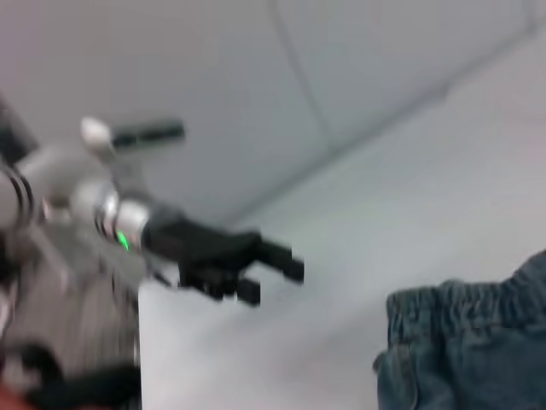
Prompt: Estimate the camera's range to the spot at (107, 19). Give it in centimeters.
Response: 70.0cm

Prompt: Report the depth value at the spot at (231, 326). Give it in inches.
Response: 24.2in

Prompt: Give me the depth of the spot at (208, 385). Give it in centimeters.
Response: 54.6cm

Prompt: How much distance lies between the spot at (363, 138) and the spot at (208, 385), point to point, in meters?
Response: 0.497m

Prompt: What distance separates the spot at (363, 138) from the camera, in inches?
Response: 34.4in

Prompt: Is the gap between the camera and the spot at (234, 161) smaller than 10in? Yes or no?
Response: No

